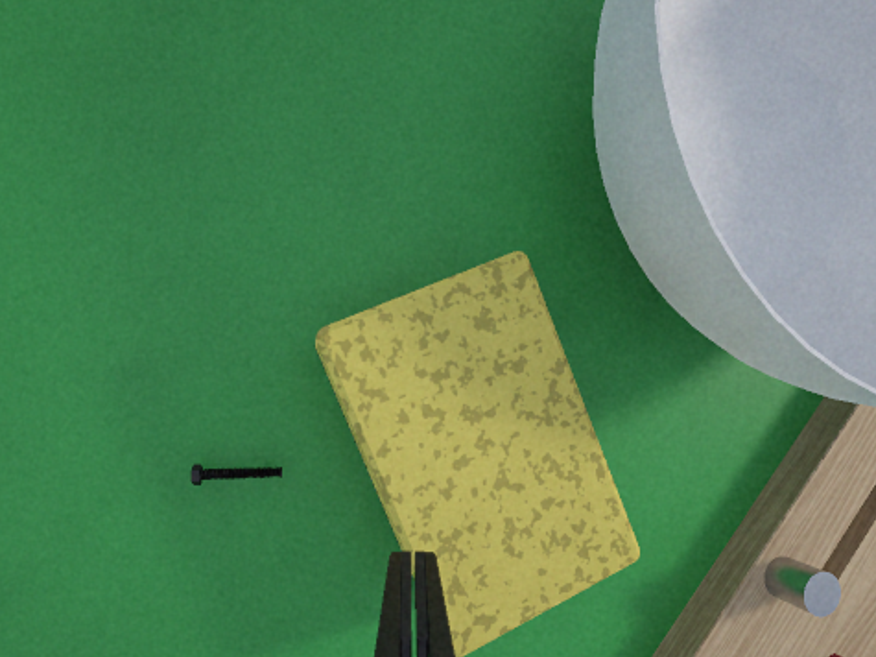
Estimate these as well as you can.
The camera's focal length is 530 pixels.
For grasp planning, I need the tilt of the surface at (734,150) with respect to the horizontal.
0 deg
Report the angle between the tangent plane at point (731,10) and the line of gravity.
52 deg
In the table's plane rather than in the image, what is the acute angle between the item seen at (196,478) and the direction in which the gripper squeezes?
0 deg
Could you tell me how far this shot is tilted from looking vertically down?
15 deg
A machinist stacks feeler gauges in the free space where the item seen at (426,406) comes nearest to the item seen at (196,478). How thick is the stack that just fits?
26 millimetres
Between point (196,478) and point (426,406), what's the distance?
81 millimetres
